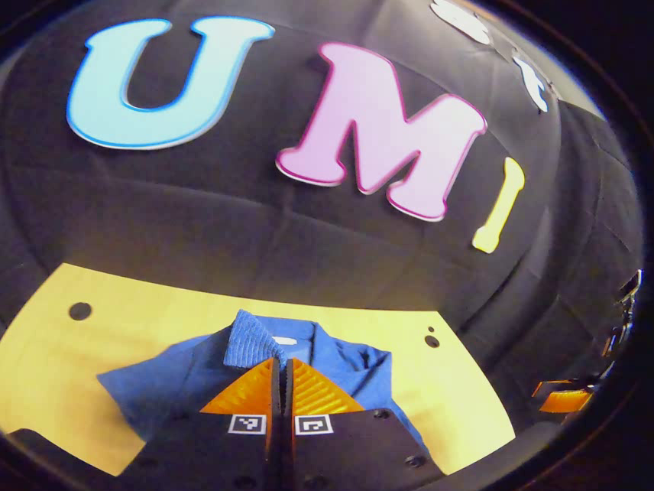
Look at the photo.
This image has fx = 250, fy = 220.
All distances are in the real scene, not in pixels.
The distance from point (441, 305) to point (408, 143) is 61.5 cm.
The z-distance from the camera to point (408, 143) is 37.9 cm.
The scene depth at point (241, 251) is 44.5 cm.
The camera sees point (422, 134) at a depth of 37.4 cm.
Of point (240, 202) and point (441, 305), the one sitting further away is point (441, 305).
Going straight from point (93, 237) to point (240, 202) covers 32.7 cm.
